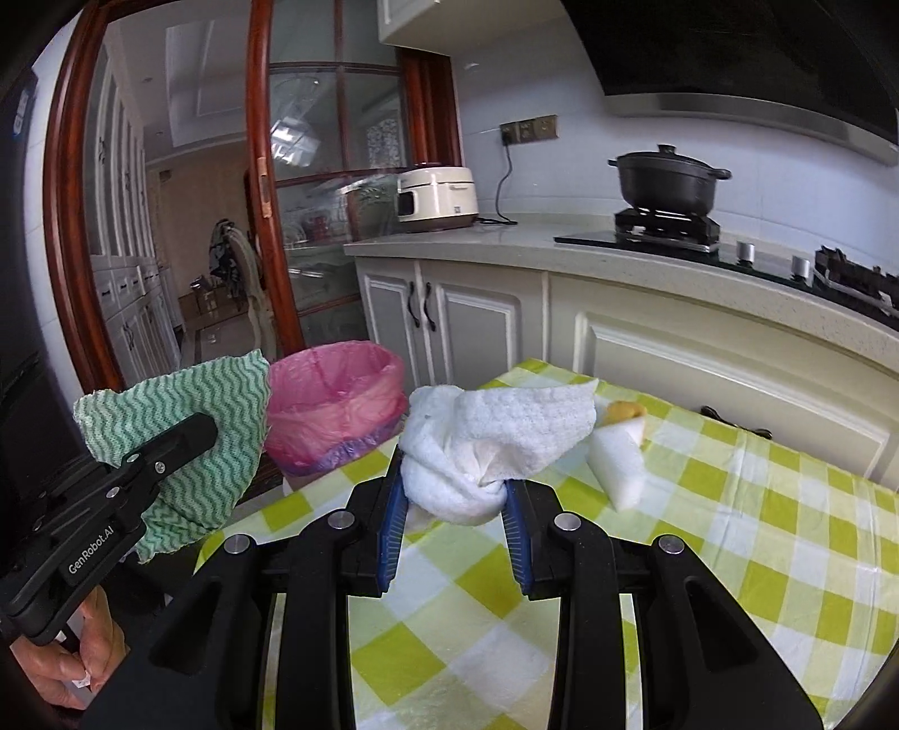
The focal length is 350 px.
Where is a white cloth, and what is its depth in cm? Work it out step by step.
Location: (463, 442)
Opposite edges: (496, 388), (501, 509)
Size in the image = √((501 - 496)² + (509 - 388)²) = 121 px
True size ≈ 3.5 cm
Depth = focal length · true size / size in the image = 350 · 3.5 / 121 = 10.1 cm
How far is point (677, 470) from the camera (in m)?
0.326
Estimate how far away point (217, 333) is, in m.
3.377
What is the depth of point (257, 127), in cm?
80.9
